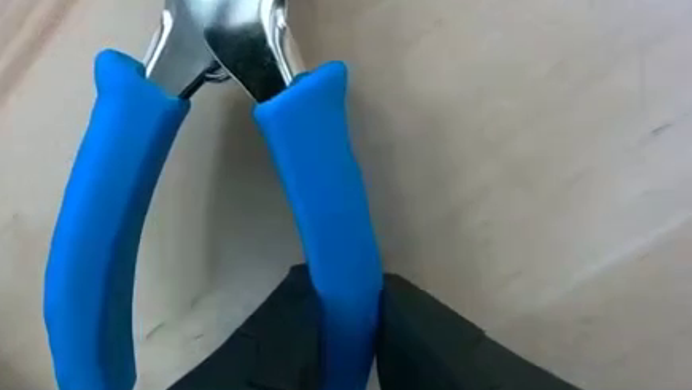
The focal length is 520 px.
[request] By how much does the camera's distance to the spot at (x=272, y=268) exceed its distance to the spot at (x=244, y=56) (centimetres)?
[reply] 2.5 centimetres.
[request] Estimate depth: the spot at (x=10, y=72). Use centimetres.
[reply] 10.0 centimetres.
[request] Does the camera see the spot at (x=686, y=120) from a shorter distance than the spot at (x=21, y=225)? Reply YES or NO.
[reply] YES.
